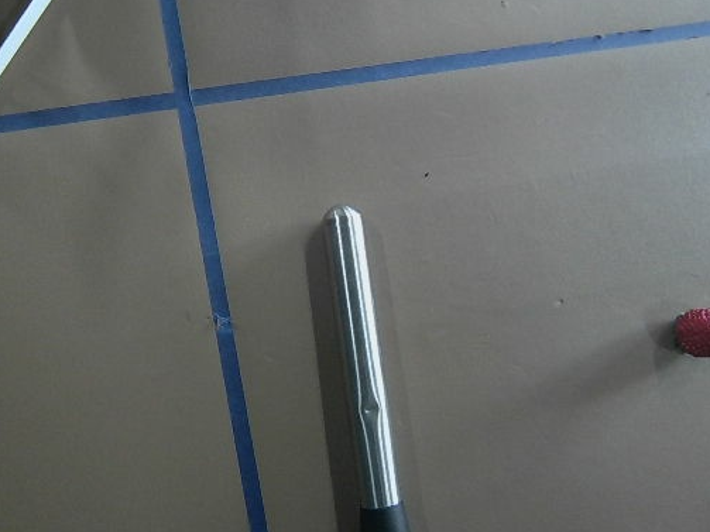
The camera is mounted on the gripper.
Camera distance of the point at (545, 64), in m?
Roughly 0.417 m
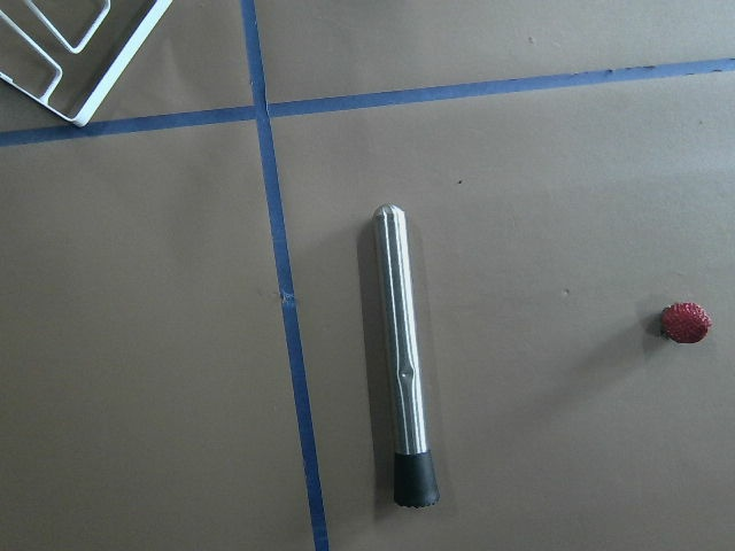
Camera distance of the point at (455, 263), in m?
Roughly 0.393 m
